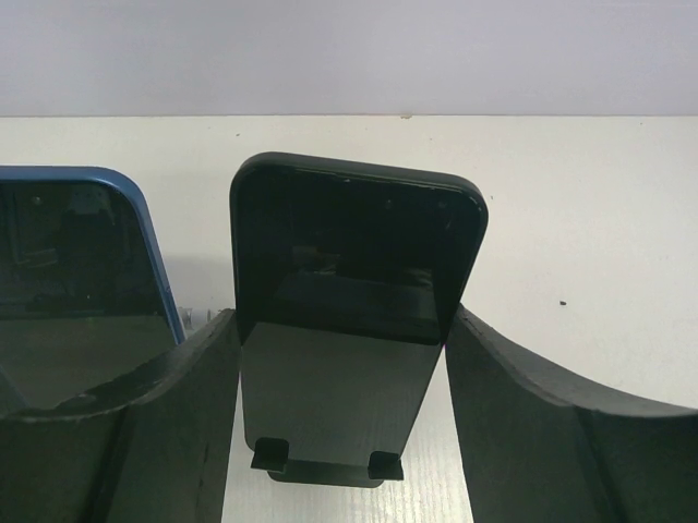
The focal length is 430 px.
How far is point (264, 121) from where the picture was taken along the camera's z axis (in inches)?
13.46

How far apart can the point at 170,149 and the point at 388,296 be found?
0.27 metres

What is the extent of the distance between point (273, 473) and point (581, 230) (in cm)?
27.9

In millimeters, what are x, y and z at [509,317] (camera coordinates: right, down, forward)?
(111, 35, 295)

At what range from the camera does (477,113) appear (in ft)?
1.18

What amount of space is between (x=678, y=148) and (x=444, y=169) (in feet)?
0.70

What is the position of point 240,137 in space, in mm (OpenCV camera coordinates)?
(-86, -102, 333)

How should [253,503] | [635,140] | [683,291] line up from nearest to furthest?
1. [253,503]
2. [683,291]
3. [635,140]

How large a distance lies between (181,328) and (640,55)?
1.200ft

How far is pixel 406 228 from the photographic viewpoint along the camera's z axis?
0.383ft

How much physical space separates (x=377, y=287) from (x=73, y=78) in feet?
0.99

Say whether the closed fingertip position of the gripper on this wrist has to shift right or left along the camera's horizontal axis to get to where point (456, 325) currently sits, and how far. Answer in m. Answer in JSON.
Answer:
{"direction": "right", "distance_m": 0.033}

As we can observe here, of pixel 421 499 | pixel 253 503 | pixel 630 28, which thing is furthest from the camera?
pixel 630 28

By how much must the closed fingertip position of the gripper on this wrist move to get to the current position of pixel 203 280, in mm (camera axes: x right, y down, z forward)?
(-98, -9, 139)

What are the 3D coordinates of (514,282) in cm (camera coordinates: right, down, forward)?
(11.8, 1.1, 30.5)

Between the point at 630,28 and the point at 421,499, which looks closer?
the point at 421,499

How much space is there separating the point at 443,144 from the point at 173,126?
0.21 m

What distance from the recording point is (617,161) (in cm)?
35.4

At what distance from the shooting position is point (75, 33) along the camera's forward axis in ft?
0.88

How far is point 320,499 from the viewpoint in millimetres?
246

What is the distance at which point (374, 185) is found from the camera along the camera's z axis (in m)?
0.11

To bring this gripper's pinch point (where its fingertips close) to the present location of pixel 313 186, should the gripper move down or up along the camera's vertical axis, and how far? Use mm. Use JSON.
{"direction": "up", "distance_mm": 38}

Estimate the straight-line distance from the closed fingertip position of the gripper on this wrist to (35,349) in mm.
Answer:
117

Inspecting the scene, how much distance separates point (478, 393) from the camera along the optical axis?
76 mm

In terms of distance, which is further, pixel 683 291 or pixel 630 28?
pixel 683 291

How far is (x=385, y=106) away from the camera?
34.4 cm

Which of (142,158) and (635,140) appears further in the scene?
(635,140)
